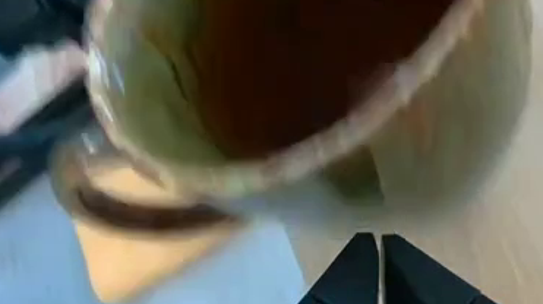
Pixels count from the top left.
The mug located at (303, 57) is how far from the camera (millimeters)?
It's about 152 mm away.
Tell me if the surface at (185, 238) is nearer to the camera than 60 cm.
Yes
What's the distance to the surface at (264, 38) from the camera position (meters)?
The depth is 0.151 m.
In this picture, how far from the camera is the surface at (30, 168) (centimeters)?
Around 58.3 cm.
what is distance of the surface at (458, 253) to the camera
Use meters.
It's 0.166 m away.
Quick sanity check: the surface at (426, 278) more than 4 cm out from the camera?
Yes
